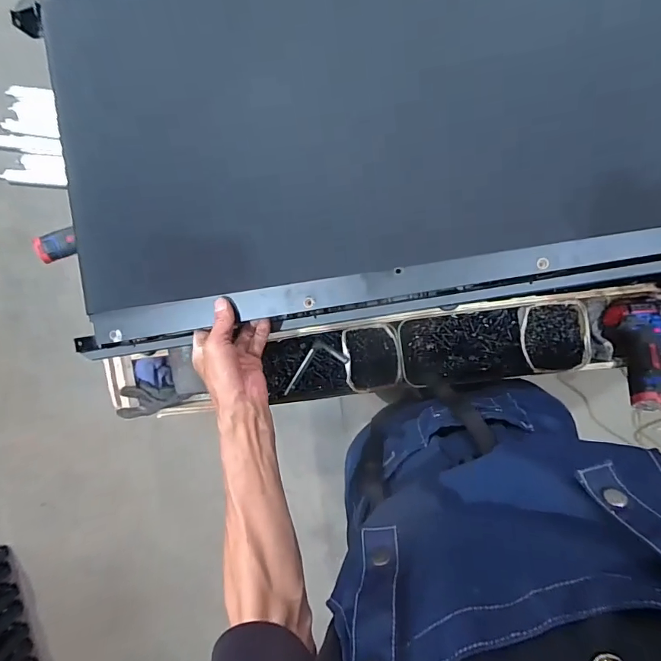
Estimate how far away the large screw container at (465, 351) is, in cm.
79.9
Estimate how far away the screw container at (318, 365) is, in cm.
85.0
